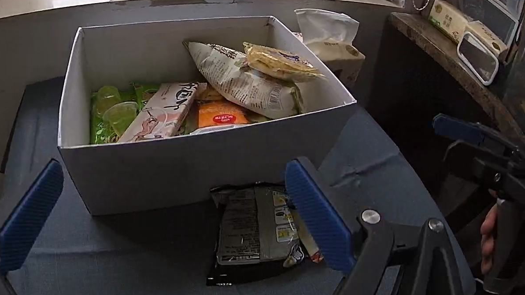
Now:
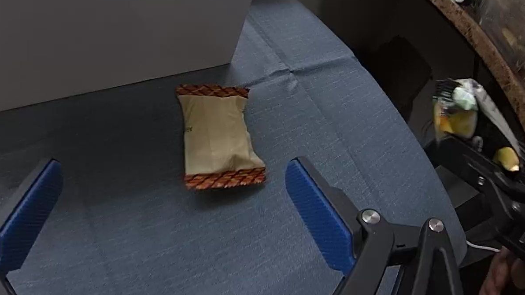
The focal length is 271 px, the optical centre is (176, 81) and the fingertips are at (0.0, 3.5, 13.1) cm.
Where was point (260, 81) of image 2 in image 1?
[336, 183]
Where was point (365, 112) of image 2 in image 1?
[405, 199]
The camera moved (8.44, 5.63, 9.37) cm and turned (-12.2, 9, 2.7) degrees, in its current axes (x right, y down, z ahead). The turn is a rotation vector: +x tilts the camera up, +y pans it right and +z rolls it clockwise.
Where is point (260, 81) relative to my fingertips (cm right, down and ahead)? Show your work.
Same point in image 1: (336, 183)
Lens distortion: too large to triangulate
Depth ~ 24.4 cm
Right of the camera ~ 7.9 cm
Down from the camera ~ 0.0 cm
Offset = (right, down, depth) - fingertips = (7.9, 0.0, 24.4) - (0.0, 3.5, 13.1) = (7.9, -3.5, 11.3) cm
Between the fingers? no
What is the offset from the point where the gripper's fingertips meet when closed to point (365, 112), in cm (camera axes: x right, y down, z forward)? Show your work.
Same point in image 1: (405, 199)
Lens distortion: too large to triangulate
Depth ~ 23.1 cm
Right of the camera ~ 19.7 cm
Down from the camera ~ 3.3 cm
Offset = (right, down, depth) - fingertips = (19.7, 3.3, 23.1) - (0.0, 3.5, 13.1) = (19.7, -0.2, 10.0) cm
Between the fingers? no
